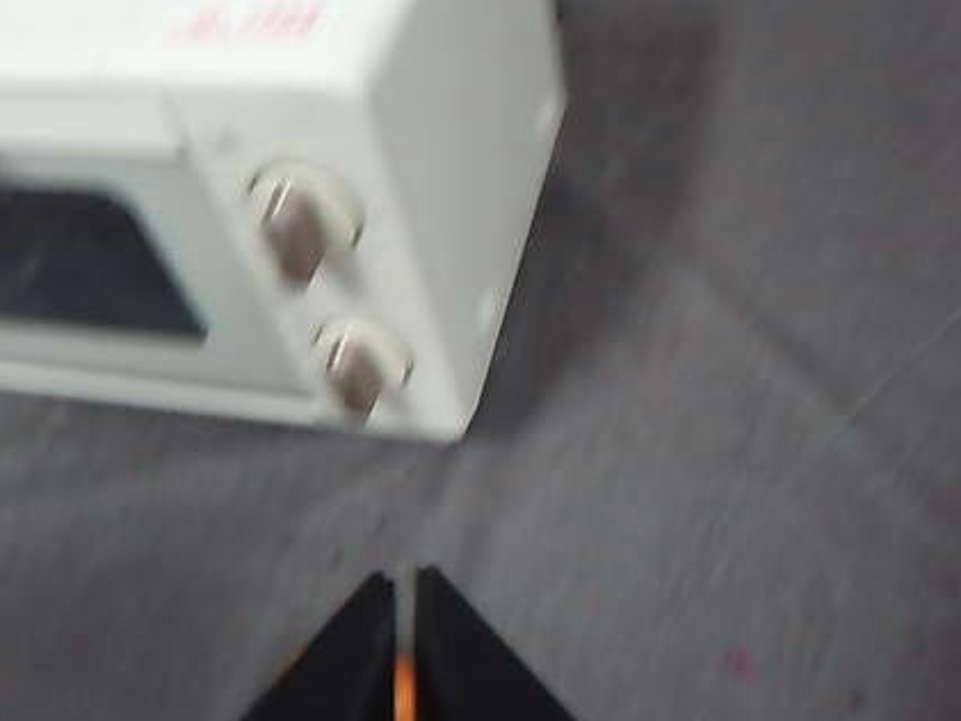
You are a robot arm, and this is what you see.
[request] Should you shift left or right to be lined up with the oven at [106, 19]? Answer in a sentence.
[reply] The side of the gripper that the oven at [106, 19] is on is the left.
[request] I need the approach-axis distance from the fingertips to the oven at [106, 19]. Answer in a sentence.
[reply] Counting only the direction the gripper points, the oven at [106, 19] is ahead of the jaw tips by 22.7 centimetres.
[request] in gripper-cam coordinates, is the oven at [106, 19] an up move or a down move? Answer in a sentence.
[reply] In the wrist camera image, pointing straight at the oven at [106, 19] requires the gripper to move up.
